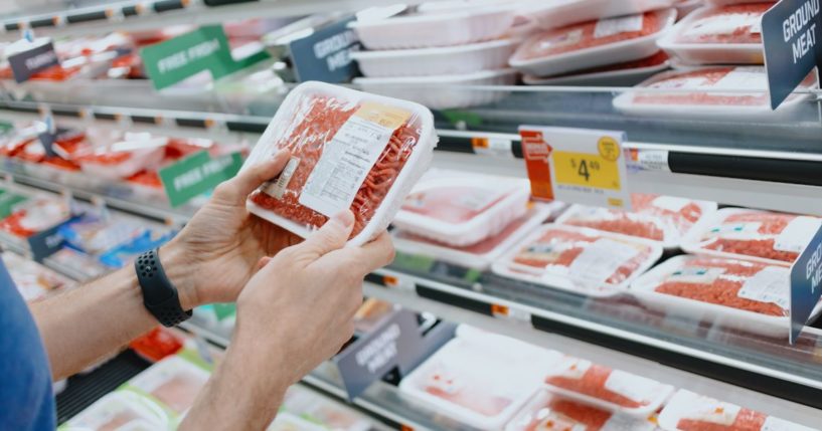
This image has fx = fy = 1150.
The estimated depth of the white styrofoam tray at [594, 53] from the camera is 109 centimeters.
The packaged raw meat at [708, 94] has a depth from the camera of 99 centimeters.
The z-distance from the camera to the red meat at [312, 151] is 99 centimeters.
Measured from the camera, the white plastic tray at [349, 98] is 100 centimeters away.
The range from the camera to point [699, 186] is 95 centimeters.
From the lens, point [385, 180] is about 93 centimeters away.
